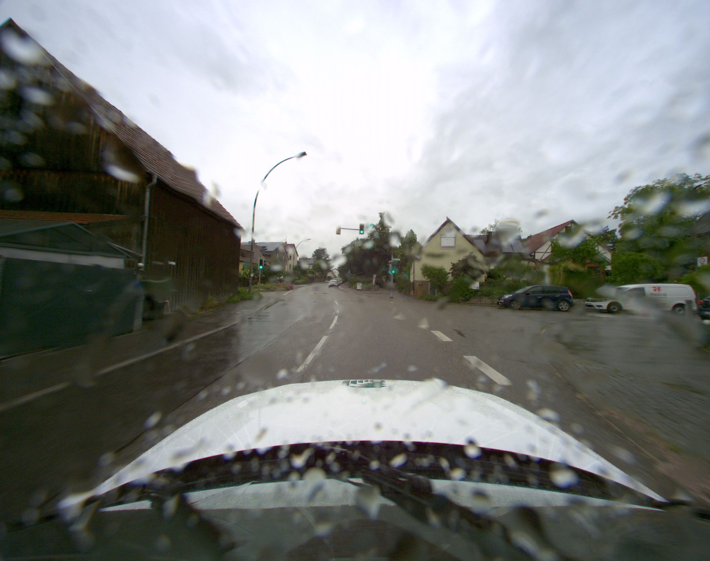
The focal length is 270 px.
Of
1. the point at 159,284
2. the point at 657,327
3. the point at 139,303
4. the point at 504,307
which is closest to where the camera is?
the point at 139,303

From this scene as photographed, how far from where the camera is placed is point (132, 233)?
8.81 meters

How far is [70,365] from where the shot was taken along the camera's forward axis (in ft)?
15.1

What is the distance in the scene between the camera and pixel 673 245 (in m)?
23.3

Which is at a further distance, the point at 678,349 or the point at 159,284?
the point at 159,284

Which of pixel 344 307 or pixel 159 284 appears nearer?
pixel 159 284

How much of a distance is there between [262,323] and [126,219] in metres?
5.27

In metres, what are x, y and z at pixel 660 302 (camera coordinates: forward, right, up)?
(15.26, 17.25, -1.31)

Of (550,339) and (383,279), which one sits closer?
(550,339)

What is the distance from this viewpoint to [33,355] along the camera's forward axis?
4.91m

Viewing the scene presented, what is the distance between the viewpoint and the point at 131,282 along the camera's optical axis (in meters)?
6.89

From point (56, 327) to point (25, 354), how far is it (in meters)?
0.60

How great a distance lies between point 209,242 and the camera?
1392 cm

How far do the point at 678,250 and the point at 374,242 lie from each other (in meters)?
32.4

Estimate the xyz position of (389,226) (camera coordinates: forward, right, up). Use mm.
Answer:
(44680, 5011, 8724)

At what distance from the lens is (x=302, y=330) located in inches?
326

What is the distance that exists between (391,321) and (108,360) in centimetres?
797

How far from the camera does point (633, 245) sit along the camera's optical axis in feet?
81.3

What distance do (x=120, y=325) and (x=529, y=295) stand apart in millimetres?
19701

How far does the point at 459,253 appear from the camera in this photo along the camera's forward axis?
26426 millimetres

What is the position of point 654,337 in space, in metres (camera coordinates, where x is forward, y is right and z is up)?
(6.99, 7.74, -1.51)

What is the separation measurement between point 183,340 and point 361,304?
11.8 m

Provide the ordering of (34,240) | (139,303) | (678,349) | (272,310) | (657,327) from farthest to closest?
(272,310) → (657,327) → (139,303) → (678,349) → (34,240)
